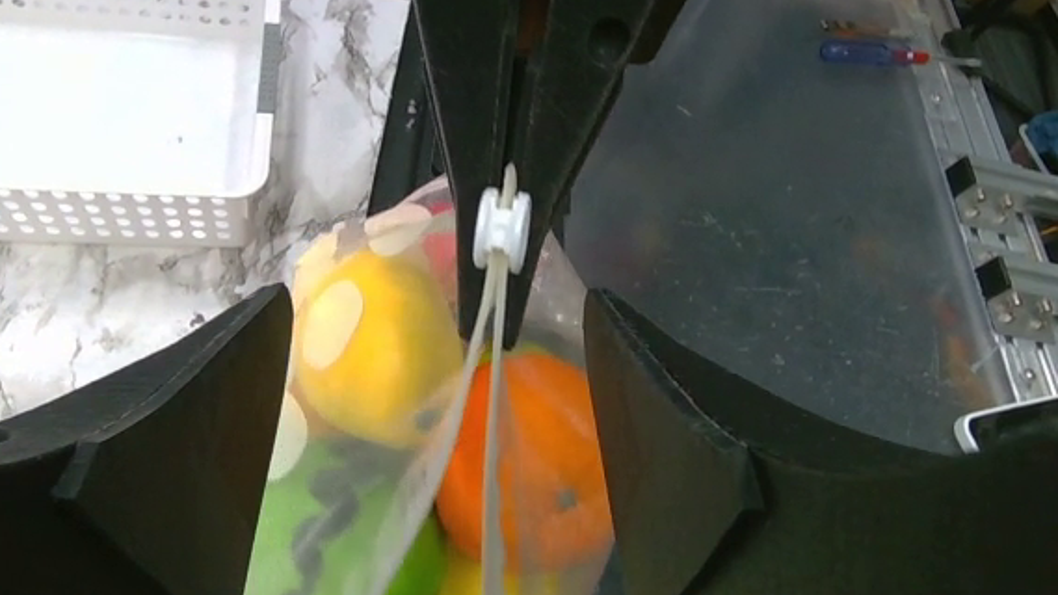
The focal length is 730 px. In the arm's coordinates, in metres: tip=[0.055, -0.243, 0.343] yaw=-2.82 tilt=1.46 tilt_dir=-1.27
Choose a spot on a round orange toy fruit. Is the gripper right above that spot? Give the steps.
Round orange toy fruit: pixel (556, 517)
Where the gripper would land: (389, 425)
Error right in the image ≈ 0.058 m
Error up in the image ≈ -0.019 m
Image right, in the arm's axes = (cos(yaw), sin(yaw)) = (cos(-2.82), sin(-2.82)) = (-0.949, -0.316)
Image up, in the arm's axes = (-sin(yaw), cos(yaw)) = (0.316, -0.949)
Move = error right × image right + error up × image up = 0.058 × (-0.949, -0.316) + (-0.019) × (0.316, -0.949) = (-0.061, 0.000) m
New position = tip + move = (0.055, -0.243) + (-0.061, 0.000) = (-0.006, -0.243) m
Distance to move = √((-0.061)² + 0.000²) = 0.061 m
Lined up (within 0.02 m)? 0.061 ≥ 0.02, so no
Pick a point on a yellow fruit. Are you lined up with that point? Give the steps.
Yellow fruit: pixel (378, 346)
Where the gripper would land: (389, 425)
Error right in the image ≈ -0.006 m
Error up in the image ≈ 0.021 m
Image right, in the arm's axes = (cos(yaw), sin(yaw)) = (cos(-2.82), sin(-2.82)) = (-0.949, -0.316)
Image up, in the arm's axes = (-sin(yaw), cos(yaw)) = (0.316, -0.949)
Move = error right × image right + error up × image up = -0.006 × (-0.949, -0.316) + 0.021 × (0.316, -0.949) = (0.012, -0.018) m
New position = tip + move = (0.055, -0.243) + (0.012, -0.018) = (0.067, -0.261) m
Distance to move = √(0.012² + (-0.018)²) = 0.022 m
Lined up (within 0.02 m)? 0.022 ≥ 0.02, so no
